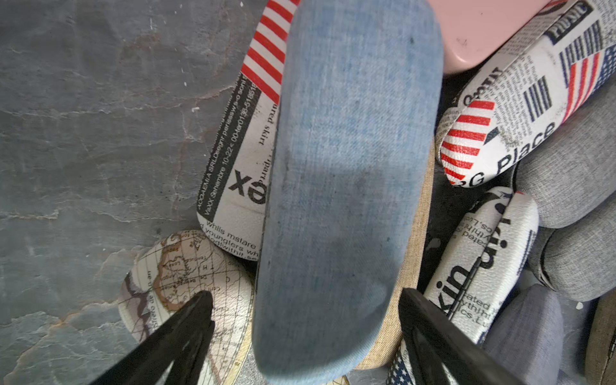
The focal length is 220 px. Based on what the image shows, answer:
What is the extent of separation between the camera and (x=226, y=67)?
134mm

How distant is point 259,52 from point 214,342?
14.4 centimetres

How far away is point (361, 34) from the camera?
67mm

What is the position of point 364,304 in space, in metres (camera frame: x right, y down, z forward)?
(0.022, 0.044, 0.084)

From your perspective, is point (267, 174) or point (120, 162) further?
point (120, 162)

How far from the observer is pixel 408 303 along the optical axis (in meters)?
0.09

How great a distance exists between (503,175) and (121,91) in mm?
249

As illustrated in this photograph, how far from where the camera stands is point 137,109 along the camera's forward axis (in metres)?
0.13

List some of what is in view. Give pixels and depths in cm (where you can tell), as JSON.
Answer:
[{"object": "light-blue denim-cloth oblong glasses case", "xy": [350, 167]}, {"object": "newspaper-print case", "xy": [239, 167], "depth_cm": 11.0}, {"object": "tan cloth case", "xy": [421, 217]}]

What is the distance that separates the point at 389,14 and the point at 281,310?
3.96 inches

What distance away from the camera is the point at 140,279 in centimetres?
11.1

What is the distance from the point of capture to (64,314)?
0.456 ft

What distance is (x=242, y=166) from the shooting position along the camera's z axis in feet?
0.36

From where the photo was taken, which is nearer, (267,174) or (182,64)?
(267,174)

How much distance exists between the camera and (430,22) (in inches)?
2.84

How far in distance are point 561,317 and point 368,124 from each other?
205 millimetres

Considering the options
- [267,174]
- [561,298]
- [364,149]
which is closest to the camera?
[364,149]

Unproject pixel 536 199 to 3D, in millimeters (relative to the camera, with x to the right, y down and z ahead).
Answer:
(147, 9, 138)
